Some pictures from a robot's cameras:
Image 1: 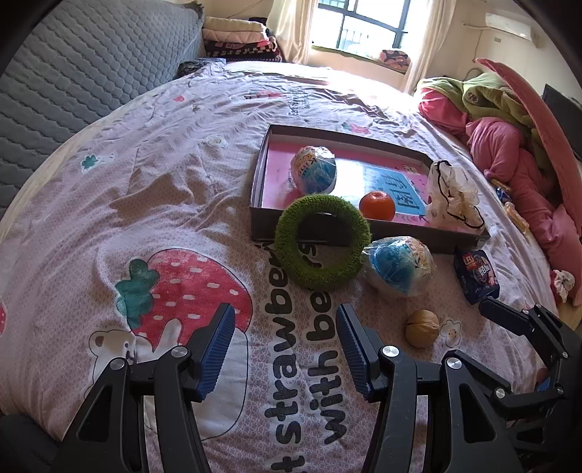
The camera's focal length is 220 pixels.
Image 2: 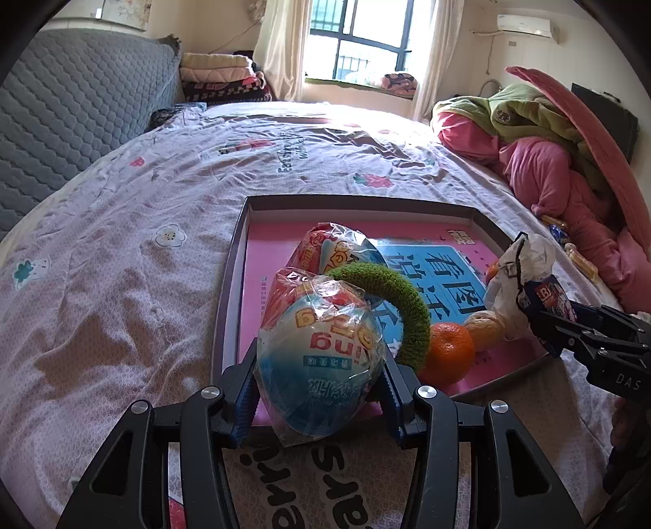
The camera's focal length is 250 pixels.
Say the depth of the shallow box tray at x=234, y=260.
The distance between the lens and the shallow box tray at x=234, y=260 is 18.3 cm.
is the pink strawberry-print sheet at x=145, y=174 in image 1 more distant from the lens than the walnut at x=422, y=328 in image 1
yes
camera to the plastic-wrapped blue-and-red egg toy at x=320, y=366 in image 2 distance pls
The estimated depth of the plastic-wrapped blue-and-red egg toy at x=320, y=366 in image 2 from the camera is 7.8 cm.
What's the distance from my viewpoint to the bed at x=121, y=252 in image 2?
The bed at x=121, y=252 in image 2 is at a depth of 18.7 cm.
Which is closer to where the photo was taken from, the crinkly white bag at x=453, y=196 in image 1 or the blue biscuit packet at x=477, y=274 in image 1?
Of the two, the crinkly white bag at x=453, y=196 in image 1 and the blue biscuit packet at x=477, y=274 in image 1, the one nearest the camera is the blue biscuit packet.
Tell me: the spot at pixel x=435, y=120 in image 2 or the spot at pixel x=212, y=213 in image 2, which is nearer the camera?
Looking at the spot at pixel x=435, y=120 in image 2 and the spot at pixel x=212, y=213 in image 2, what sits nearer the lens is the spot at pixel x=212, y=213 in image 2.
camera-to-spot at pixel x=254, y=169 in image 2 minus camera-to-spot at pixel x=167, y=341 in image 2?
From the viewpoint, the spot at pixel x=254, y=169 in image 2 is farther than the spot at pixel x=167, y=341 in image 2 by approximately 21.6 cm.
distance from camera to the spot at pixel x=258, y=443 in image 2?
Looking through the camera, the spot at pixel x=258, y=443 in image 2 is about 10.8 cm away.
